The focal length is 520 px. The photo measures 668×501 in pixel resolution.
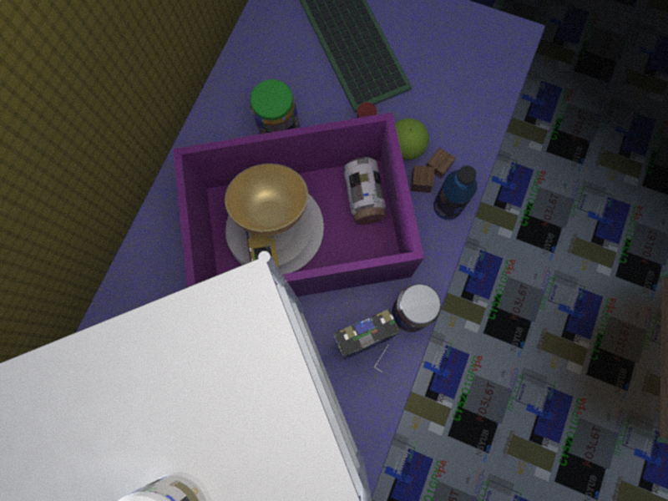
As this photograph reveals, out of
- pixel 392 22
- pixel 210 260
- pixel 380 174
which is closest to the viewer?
pixel 210 260

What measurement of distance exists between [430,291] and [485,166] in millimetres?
339

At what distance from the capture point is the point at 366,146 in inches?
38.35

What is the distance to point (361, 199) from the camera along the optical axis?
0.960m

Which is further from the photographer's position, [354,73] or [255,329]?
[354,73]

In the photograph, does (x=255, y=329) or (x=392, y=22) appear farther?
(x=392, y=22)

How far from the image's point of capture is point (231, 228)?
997 millimetres

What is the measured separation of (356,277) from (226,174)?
0.325 m

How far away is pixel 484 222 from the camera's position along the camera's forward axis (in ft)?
6.341

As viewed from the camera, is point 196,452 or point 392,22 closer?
point 196,452

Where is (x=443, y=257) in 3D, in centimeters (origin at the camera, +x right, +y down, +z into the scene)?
(21.2, 1.4, 99.9)

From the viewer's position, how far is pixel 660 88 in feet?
6.702

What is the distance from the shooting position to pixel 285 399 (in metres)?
0.492

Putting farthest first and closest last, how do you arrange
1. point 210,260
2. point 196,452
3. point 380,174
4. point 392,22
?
point 392,22
point 380,174
point 210,260
point 196,452

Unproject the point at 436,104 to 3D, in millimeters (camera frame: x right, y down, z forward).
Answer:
(212, -303, 1075)

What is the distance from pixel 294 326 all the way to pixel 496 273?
54.60 inches

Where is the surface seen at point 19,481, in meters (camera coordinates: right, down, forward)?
(-0.292, 0.214, 0.481)

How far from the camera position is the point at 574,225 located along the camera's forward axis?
1.922 metres

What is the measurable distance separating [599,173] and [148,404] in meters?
1.941

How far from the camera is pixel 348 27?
110.3cm

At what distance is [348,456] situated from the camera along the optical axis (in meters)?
0.621

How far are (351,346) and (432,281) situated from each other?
0.896 ft

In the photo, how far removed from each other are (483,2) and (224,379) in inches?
84.55
